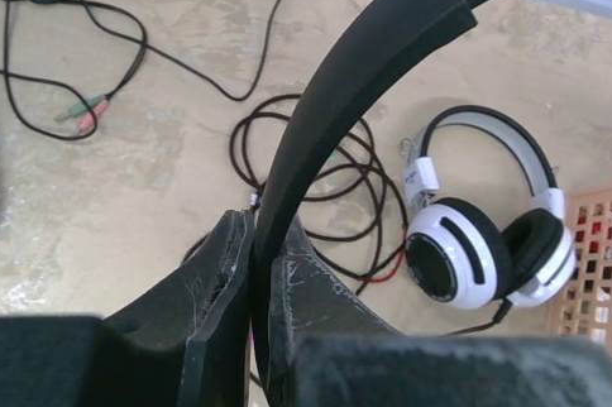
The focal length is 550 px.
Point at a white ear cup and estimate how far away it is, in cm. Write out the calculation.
Position in the image: (469, 264)
Edges: (421, 209), (477, 307)
Size in the image = √((477 − 421)² + (307 − 209)²) = 113 px
Real size ≈ 9.5 cm
Distance from the camera = focal length × real size / size in the image = 550 × 9.5 / 113 = 46.2 cm
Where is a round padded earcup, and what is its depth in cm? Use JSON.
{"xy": [484, 226], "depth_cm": 46.4}
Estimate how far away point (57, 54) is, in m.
0.49
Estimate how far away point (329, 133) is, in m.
0.09
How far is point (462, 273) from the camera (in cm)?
45.7
